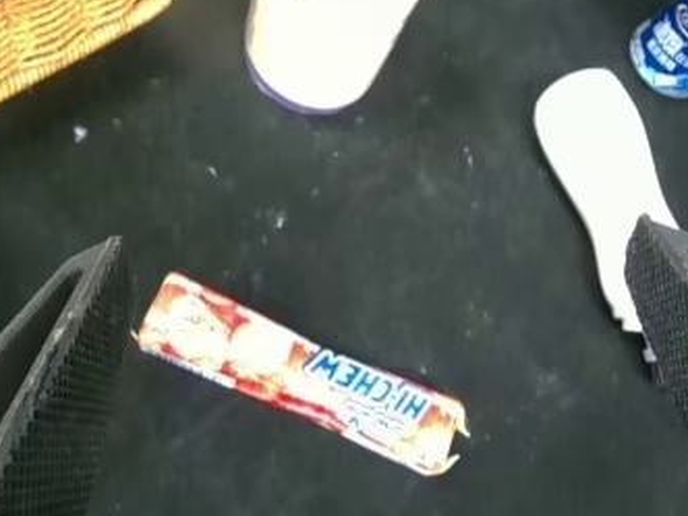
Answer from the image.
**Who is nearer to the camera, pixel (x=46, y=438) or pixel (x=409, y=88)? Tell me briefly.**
Should be pixel (x=46, y=438).

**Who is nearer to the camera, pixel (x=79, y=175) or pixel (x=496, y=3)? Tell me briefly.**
Should be pixel (x=79, y=175).

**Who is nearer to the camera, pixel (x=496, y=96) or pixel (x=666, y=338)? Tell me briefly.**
Should be pixel (x=666, y=338).

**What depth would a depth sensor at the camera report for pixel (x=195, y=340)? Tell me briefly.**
About 0.246 m.

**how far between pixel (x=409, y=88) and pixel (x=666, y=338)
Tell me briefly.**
0.241 m or so.

